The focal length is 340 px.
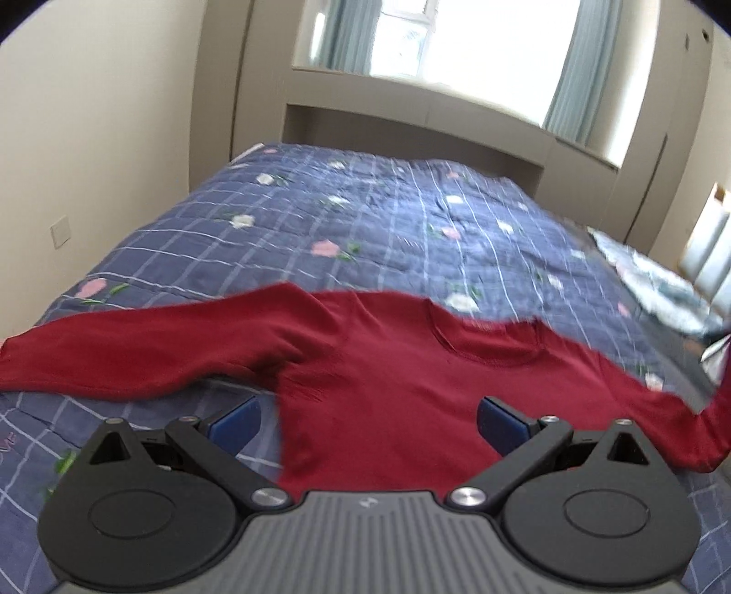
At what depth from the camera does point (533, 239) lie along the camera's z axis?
29.45 inches

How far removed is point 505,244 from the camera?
0.655m

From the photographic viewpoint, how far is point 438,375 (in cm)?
34.2

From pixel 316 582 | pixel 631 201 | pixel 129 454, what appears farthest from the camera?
pixel 631 201

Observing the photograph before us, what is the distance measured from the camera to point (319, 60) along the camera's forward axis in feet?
5.104

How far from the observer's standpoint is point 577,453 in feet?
0.266

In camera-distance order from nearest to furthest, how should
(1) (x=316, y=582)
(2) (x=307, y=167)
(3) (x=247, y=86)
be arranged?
(1) (x=316, y=582), (2) (x=307, y=167), (3) (x=247, y=86)

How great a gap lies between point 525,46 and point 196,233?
2.287 m

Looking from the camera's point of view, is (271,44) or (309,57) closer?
(271,44)

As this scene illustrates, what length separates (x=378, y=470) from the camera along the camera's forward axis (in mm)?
239

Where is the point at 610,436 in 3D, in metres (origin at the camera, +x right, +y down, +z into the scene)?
(0.069, 0.034, 0.074)

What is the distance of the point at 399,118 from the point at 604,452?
5.542ft

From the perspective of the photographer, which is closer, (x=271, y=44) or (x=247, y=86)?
(x=271, y=44)

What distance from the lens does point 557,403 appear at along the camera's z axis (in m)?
0.320

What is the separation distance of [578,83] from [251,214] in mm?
2224

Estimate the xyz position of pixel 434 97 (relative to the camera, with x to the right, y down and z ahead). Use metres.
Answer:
(0.312, -1.045, 1.348)

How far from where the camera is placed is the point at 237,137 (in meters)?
1.492

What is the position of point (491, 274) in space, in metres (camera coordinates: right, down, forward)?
(0.210, -0.072, 0.552)

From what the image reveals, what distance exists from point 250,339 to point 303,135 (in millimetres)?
1774

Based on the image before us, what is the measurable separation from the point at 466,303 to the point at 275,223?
1.117 ft

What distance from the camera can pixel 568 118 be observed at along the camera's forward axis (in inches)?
64.16

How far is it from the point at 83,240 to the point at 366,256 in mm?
1180

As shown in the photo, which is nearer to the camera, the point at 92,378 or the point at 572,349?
the point at 92,378
